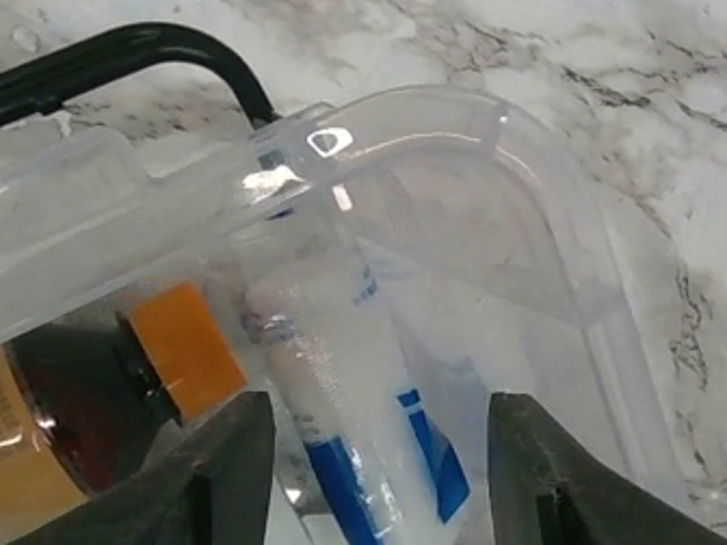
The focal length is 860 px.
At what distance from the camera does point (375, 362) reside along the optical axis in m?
0.205

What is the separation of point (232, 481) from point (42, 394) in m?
0.082

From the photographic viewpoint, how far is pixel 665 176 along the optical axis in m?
0.256

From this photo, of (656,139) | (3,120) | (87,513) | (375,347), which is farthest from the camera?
(656,139)

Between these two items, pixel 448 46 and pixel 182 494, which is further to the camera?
pixel 448 46

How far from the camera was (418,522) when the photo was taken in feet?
0.693

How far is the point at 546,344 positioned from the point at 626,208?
48 mm

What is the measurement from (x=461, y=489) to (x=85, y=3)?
0.496 feet

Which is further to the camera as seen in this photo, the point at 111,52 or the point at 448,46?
the point at 448,46

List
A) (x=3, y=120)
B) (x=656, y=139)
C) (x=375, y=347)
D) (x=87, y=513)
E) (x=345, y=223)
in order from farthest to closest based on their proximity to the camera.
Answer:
(x=656, y=139) → (x=345, y=223) → (x=375, y=347) → (x=3, y=120) → (x=87, y=513)

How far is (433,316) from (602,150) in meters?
0.070

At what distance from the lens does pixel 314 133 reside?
0.109 metres

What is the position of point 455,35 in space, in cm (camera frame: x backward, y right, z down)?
(-23.0, 2.5, -6.4)

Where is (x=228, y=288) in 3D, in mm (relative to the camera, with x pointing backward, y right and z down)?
(-218, -34, 4)

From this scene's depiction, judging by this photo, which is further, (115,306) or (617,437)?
(617,437)

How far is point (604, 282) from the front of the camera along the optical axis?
0.256 meters

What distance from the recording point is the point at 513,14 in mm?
234

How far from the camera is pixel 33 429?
6.78 inches

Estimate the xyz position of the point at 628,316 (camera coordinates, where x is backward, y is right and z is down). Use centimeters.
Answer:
(-25.9, 8.2, 1.4)

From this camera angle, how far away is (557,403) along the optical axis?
0.847 ft

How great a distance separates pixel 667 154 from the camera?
0.255 meters

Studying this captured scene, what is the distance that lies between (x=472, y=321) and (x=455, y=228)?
0.092 ft

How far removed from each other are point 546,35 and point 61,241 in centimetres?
17.2
